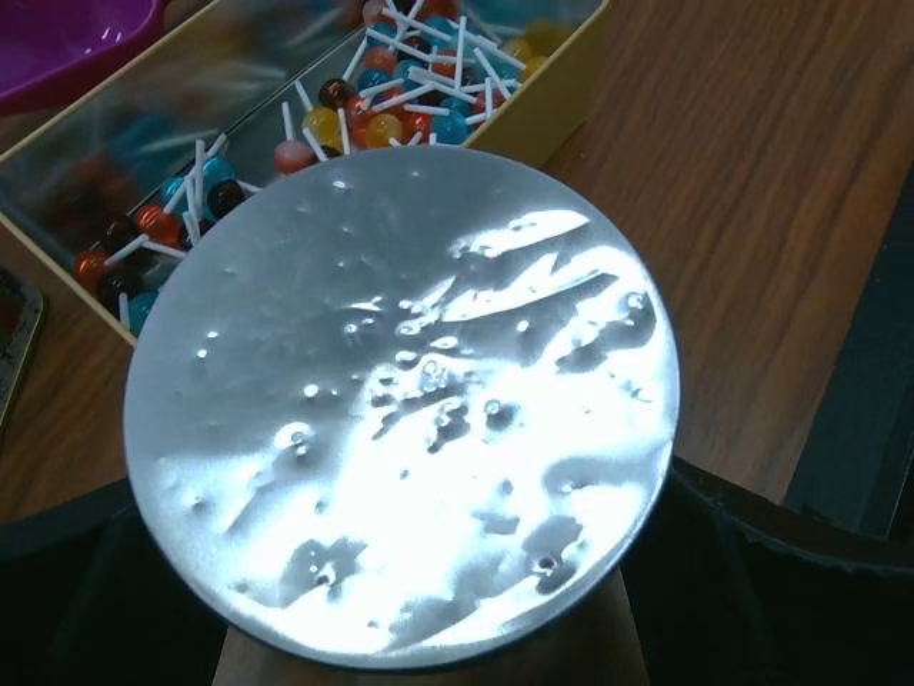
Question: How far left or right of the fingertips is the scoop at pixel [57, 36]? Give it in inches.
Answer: Left: 6.5 inches

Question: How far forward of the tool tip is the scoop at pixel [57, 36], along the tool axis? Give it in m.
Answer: Roughly 0.178 metres

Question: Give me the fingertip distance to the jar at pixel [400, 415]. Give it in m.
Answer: Roughly 0.073 metres

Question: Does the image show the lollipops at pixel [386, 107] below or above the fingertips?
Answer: Above

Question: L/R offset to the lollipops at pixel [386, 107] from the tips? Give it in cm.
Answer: Left: 2.3 centimetres

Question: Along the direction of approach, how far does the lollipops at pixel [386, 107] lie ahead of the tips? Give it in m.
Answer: Roughly 0.137 metres

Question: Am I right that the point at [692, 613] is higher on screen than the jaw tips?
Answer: No

